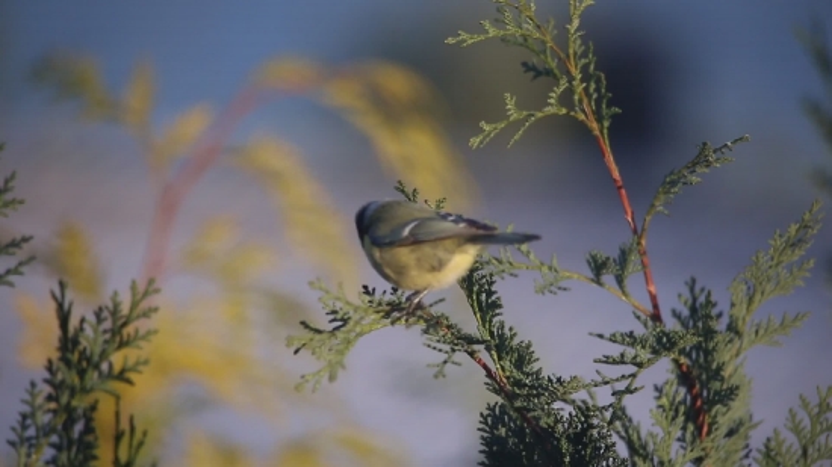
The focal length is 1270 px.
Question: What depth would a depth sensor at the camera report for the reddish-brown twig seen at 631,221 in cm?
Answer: 68.2 cm

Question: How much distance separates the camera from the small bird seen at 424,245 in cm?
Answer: 78.1 cm

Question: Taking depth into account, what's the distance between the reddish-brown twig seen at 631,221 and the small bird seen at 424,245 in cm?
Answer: 14.9 cm

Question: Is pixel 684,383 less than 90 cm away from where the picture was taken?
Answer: yes

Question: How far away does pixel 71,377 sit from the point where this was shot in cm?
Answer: 61.0 cm

